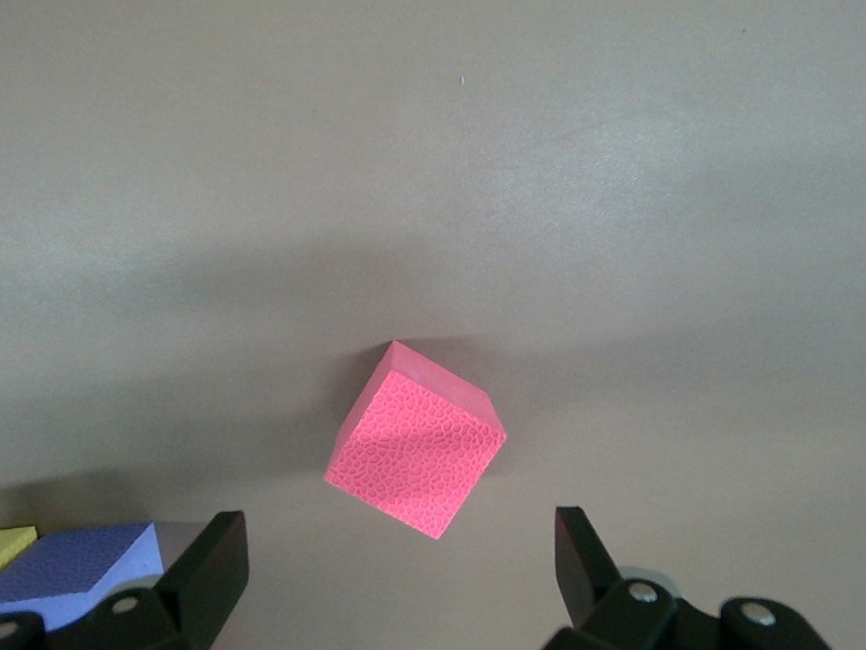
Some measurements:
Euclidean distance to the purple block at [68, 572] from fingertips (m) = 0.203
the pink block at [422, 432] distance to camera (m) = 0.229
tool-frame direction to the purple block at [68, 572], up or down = down
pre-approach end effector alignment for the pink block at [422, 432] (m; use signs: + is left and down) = -0.006, -0.006
